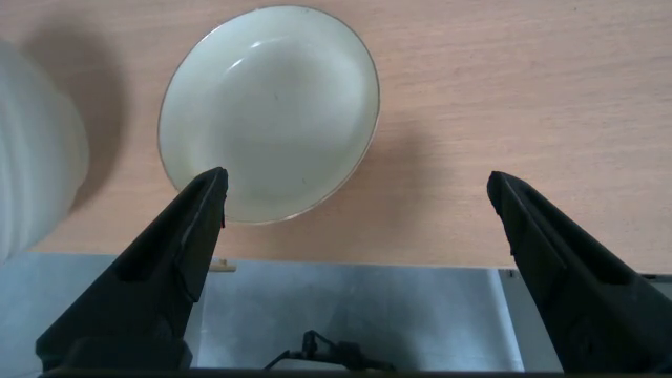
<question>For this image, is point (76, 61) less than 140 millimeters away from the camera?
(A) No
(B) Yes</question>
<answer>A</answer>
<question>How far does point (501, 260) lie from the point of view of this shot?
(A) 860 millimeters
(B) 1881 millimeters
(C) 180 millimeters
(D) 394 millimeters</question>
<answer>C</answer>
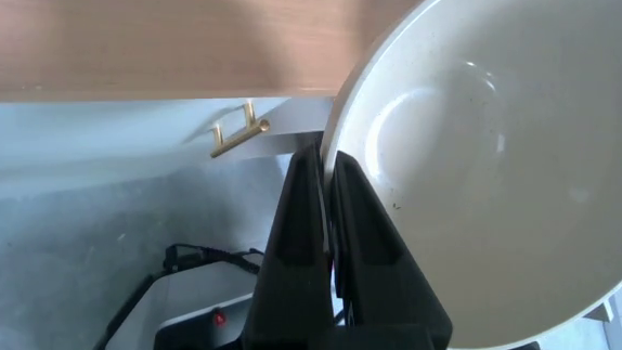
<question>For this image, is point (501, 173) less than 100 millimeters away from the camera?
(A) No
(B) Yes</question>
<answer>A</answer>
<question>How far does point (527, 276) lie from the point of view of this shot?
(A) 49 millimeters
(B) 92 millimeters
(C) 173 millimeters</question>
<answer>C</answer>
